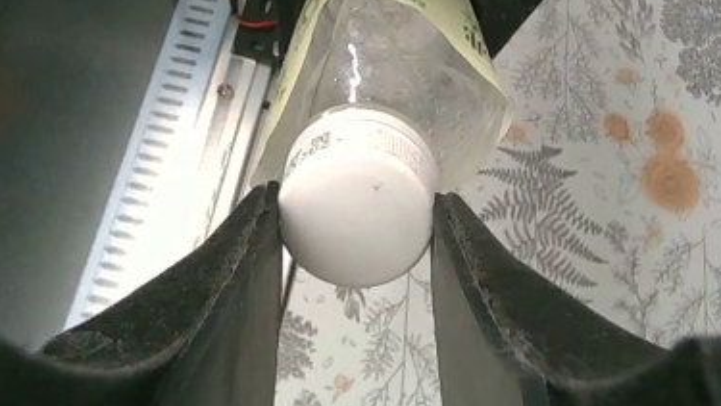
In a top-to-bottom list of what's in the photo, would the white cap at (358, 185) be placed after the bottle at (389, 114)? Answer: Yes
If you read the image row by row starting at the bottom edge, which of the white cap at (358, 185) or the bottle at (389, 114) comes up first? Answer: The white cap
